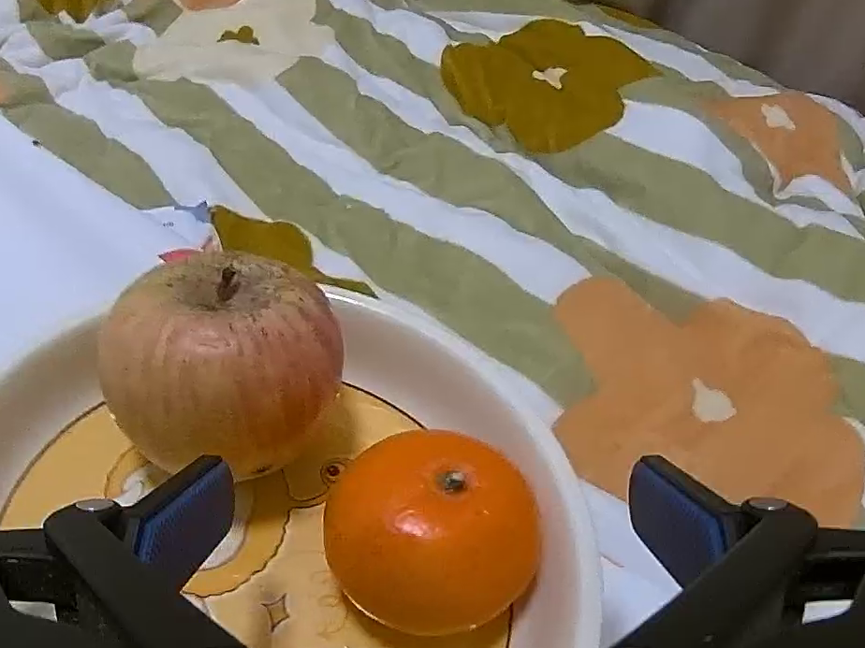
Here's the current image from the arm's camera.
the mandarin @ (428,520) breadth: 2.2in.
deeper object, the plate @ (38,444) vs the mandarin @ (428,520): The plate.
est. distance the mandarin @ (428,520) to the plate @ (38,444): 5.4in.
